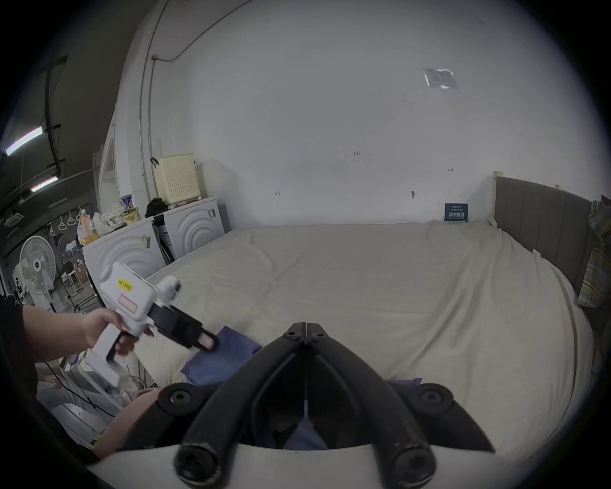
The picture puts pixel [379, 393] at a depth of 45 mm.
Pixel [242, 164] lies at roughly 1420 mm from the camera.
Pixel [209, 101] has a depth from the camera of 1285 mm.
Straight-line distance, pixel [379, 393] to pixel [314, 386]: 45 mm.
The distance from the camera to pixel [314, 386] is 77 mm.
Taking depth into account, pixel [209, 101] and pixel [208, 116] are 175 mm apart.
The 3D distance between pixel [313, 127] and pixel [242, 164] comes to 702 mm.
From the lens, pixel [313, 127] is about 1084 mm away.
